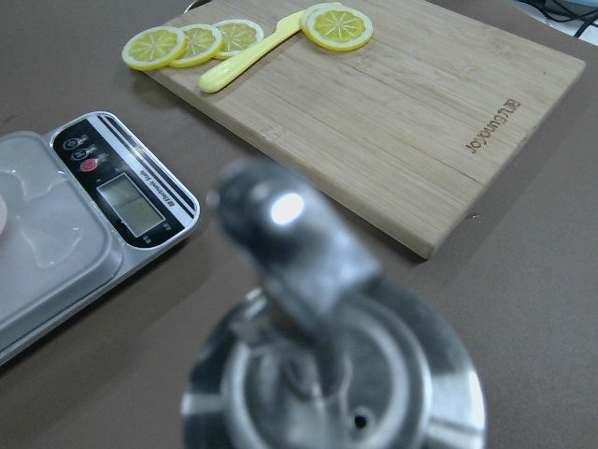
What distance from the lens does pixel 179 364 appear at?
243mm

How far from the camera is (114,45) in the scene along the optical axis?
0.425m

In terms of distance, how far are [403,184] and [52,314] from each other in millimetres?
225

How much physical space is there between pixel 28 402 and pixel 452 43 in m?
0.406

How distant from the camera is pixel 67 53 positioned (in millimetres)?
421

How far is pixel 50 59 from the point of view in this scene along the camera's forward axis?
0.416 metres

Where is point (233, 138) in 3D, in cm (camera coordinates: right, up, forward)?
(-5.3, 6.7, 34.4)

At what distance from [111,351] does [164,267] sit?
0.058 meters

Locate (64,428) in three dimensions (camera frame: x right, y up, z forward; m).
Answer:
(-0.123, -0.108, 0.226)

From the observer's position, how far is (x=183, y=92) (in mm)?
363

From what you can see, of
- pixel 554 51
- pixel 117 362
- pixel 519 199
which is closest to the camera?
pixel 117 362

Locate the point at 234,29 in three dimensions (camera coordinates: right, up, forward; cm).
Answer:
(-6.0, 17.7, 39.4)

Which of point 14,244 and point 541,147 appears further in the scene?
point 541,147

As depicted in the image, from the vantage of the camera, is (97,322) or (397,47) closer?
(97,322)

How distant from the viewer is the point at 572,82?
34.5 centimetres

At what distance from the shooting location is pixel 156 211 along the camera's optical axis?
0.279 metres

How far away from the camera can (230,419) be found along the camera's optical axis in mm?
196

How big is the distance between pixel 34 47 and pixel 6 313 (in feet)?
1.061

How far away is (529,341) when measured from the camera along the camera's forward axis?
24.3 cm

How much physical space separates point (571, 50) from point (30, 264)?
1.512 feet

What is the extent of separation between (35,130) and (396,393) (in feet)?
1.137

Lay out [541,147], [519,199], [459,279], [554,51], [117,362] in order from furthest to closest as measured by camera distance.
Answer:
[554,51] > [541,147] > [519,199] > [459,279] > [117,362]
